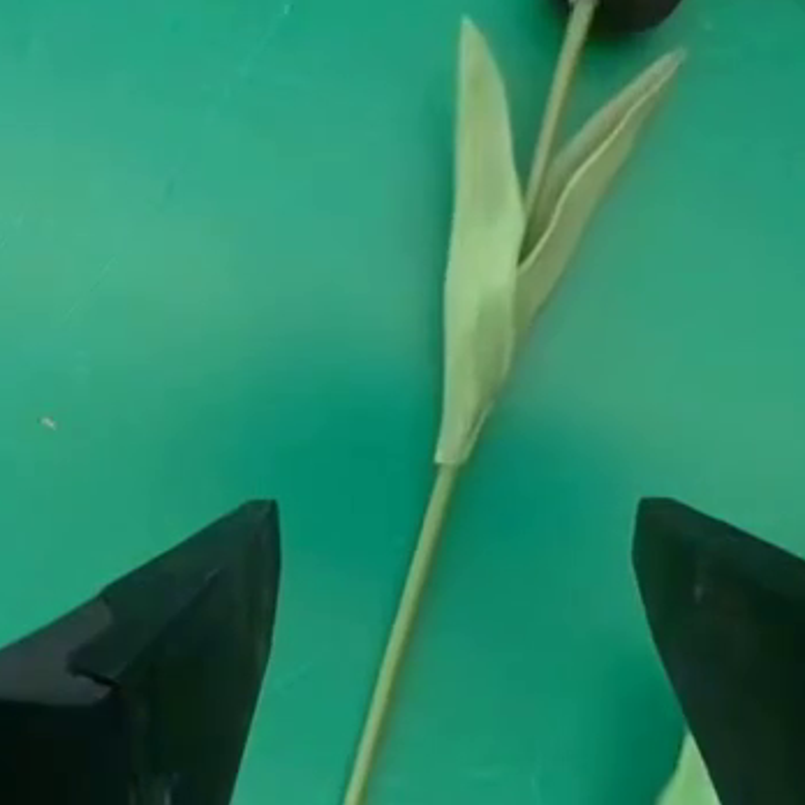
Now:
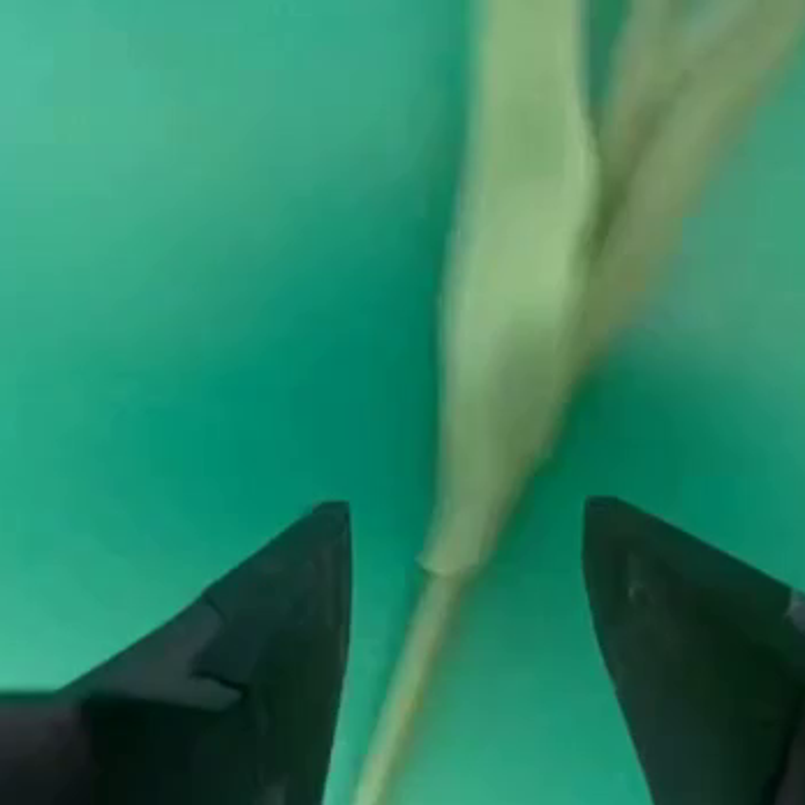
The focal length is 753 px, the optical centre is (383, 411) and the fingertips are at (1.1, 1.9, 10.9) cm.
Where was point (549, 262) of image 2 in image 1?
[503, 260]
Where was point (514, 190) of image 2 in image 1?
[479, 219]
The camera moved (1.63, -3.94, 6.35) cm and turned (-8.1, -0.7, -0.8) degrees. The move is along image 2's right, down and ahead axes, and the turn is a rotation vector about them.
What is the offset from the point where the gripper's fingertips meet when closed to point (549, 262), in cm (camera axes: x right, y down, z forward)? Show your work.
Same point in image 1: (503, 260)
Lens distortion: small
With the camera's turn undone = (503, 260) rotated by (8.1, 0.7, 0.8) degrees = (520, 147)
Parallax in y = 147 - 262 = -115 px
Pixels from centre = 147 - 411 = -264 px
Depth = (focal length * move down - pixels from centre * move ahead) / parallax = (753 * (-3.94) - (-264) * 6.35) / (-115) = (-2966.82 - (-1676.4)) / (-115) = -1290.42 / (-115) = 11.2 cm
Right of the camera = (x - centre x) * depth / focal length = (549 - 383) * 11.2 / 753 = 2.5 cm
Down from the camera = (y - centre y) * depth / focal length = (262 - 411) * 11.2 / 753 = -2.2 cm
Offset = (right, down, depth) - fingertips = (2.5, -2.2, 11.2) - (1.1, 1.9, 10.9) = (1.4, -4.1, 0.3) cm
If I closed now, would that point be between the fingertips? no
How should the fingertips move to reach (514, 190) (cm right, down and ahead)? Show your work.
Same point in image 1: (479, 219)
Lens distortion: small
With the camera's turn undone = (479, 219) rotated by (8.1, 0.7, 0.8) degrees = (497, 102)
Parallax in y = 102 - 190 = -88 px
Pixels from centre = 102 - 411 = -309 px
Depth = (focal length * move down - pixels from centre * move ahead) / parallax = (753 * (-3.94) - (-309) * 6.35) / (-88) = (-2966.82 - (-1962.15)) / (-88) = -1004.67 / (-88) = 11.4 cm
Right of the camera = (x - centre x) * depth / focal length = (514 - 383) * 11.4 / 753 = 2.0 cm
Down from the camera = (y - centre y) * depth / focal length = (190 - 411) * 11.4 / 753 = -3.3 cm
Offset = (right, down, depth) - fingertips = (2.0, -3.3, 11.4) - (1.1, 1.9, 10.9) = (0.9, -5.2, 0.5) cm
If I closed now, would that point be between the fingertips? no
